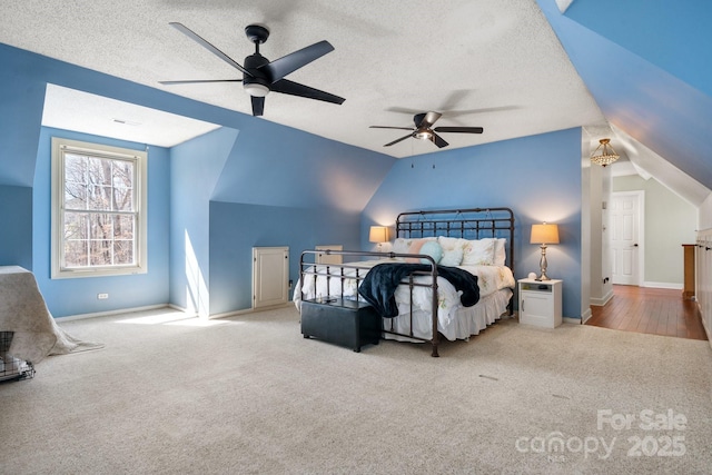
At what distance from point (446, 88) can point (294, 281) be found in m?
3.89

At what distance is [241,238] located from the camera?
5539 millimetres

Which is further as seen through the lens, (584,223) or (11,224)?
(584,223)

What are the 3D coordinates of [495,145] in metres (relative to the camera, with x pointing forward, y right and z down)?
(5.61, 2.13, -1.41)

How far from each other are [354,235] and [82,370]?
4.92 m

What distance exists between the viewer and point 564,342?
13.0 ft

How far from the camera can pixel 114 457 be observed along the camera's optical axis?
1.94 metres

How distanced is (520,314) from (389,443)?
133 inches

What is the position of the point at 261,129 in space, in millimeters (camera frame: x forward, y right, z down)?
(4766, -1221, -1401)

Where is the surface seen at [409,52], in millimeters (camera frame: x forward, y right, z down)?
(2908, 428, -1464)

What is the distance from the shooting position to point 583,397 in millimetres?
2594

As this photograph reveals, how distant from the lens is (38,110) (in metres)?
3.37

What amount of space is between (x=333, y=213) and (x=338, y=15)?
460 cm

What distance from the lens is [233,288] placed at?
541 cm

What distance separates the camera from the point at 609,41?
1888 mm

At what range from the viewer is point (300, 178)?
5.85 meters

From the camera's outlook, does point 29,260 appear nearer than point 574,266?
Yes

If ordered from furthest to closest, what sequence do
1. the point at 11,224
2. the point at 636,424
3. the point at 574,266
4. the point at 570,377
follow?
1. the point at 574,266
2. the point at 11,224
3. the point at 570,377
4. the point at 636,424

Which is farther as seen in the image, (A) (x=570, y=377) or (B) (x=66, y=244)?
(B) (x=66, y=244)

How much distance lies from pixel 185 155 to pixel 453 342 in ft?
15.2

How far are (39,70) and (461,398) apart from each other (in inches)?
168

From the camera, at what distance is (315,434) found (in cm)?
214

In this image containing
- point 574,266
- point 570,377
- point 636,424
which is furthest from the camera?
point 574,266
